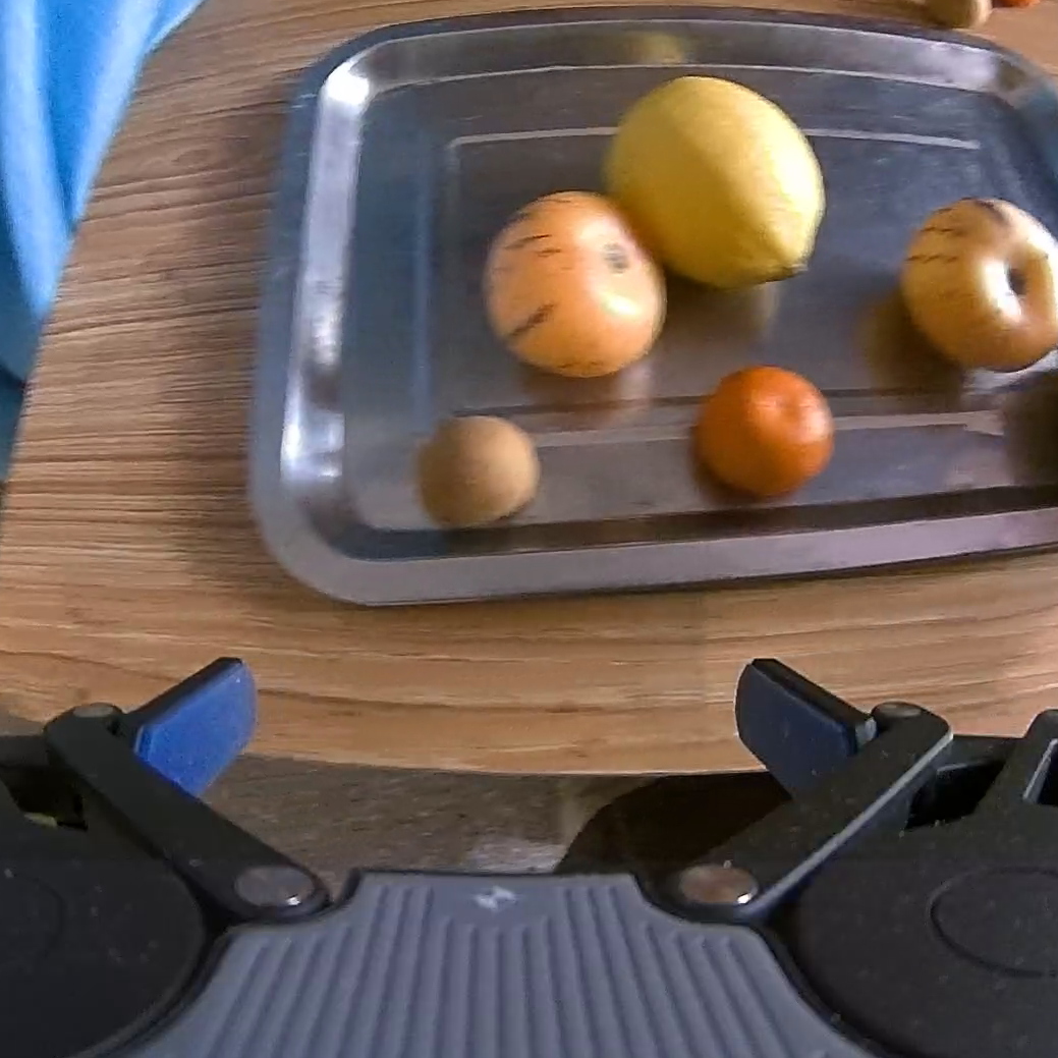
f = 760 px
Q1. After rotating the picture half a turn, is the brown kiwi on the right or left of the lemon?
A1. Right

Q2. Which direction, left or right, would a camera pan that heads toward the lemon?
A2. Right

